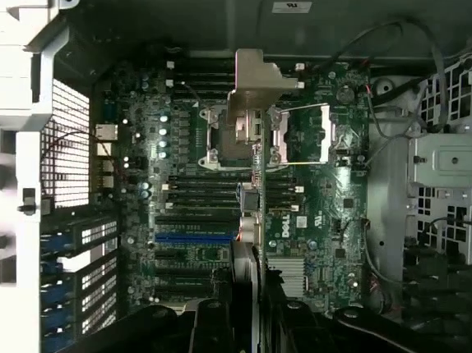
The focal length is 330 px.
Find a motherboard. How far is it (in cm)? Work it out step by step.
Position in the image: (181, 162)
Edges: (101, 180), (366, 182)
Apparent size = sqrt((366 - 101)**2 + (182 - 180)**2) = 265 px
Physical size ~ 29.9 cm
Distance from the camera = focal length * physical size / apparent size = 330 * 29.9 / 265 = 37.2 cm
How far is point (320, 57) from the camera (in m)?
0.361
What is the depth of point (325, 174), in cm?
37.0
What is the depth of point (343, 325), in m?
0.097
